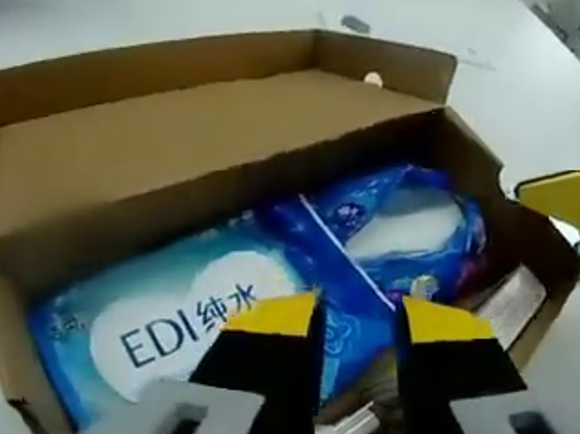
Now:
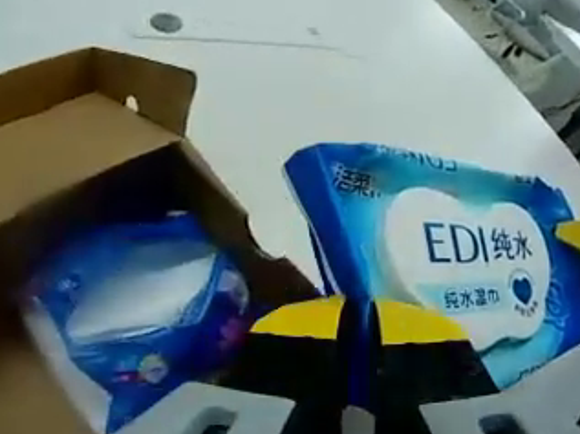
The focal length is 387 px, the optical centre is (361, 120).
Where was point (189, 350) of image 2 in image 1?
[450, 274]
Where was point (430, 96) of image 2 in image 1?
[567, 117]
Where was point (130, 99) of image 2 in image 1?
[372, 75]
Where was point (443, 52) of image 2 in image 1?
[570, 82]
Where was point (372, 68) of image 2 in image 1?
[522, 88]
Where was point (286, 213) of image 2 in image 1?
hidden
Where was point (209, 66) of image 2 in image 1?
hidden
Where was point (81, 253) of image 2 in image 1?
[363, 187]
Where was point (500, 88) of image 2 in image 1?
out of view
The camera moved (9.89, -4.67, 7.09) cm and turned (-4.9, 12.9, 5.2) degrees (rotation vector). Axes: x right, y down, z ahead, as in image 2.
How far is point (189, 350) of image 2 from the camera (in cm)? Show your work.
In image 1: (450, 274)
Lens distortion: too large to triangulate
Depth by eye ≈ 15.9 cm
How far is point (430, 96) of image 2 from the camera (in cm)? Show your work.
In image 1: (567, 117)
Lens distortion: too large to triangulate
Depth by eye ≈ 57.7 cm
